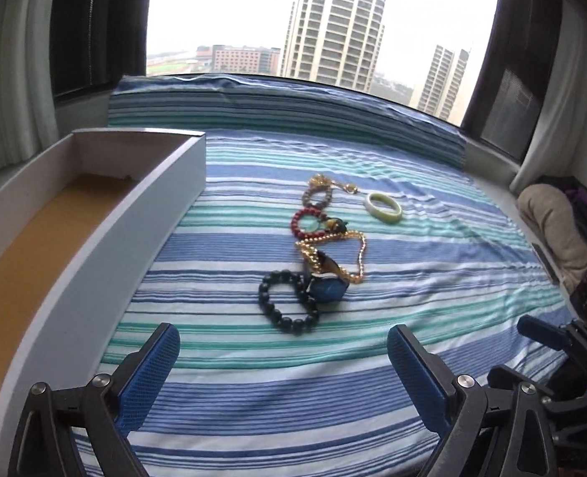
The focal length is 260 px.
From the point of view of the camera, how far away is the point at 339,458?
0.16 metres

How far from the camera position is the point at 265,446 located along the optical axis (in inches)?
6.49

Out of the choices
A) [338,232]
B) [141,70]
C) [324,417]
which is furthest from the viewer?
[141,70]

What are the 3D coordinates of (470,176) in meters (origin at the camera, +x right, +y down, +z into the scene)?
(0.685, -0.246, 0.802)

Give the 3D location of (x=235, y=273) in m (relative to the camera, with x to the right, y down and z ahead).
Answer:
(-0.069, 0.041, 0.299)

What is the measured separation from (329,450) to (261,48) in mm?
946

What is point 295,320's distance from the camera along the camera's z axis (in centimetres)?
25.8

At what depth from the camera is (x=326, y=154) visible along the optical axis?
0.60 m

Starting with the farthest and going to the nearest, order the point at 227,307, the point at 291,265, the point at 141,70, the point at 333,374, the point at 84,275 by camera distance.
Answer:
1. the point at 141,70
2. the point at 291,265
3. the point at 227,307
4. the point at 333,374
5. the point at 84,275

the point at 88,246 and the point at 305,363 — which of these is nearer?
the point at 88,246

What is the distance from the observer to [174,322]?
0.23 meters

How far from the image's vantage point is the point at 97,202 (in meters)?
0.34

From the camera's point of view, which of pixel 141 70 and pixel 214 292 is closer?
pixel 214 292

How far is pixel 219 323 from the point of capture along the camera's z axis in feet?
0.81

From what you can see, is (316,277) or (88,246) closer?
(88,246)

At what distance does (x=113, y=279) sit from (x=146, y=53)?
31.54 inches

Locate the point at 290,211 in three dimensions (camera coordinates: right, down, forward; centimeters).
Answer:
(-0.5, -4.3, 40.7)

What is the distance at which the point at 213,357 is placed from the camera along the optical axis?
8.60 inches

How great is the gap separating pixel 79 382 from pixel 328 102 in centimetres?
77.9

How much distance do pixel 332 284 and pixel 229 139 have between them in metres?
0.47

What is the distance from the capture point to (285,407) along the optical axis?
19.6 cm

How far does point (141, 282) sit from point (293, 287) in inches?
7.18

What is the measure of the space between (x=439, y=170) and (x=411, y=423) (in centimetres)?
76.5
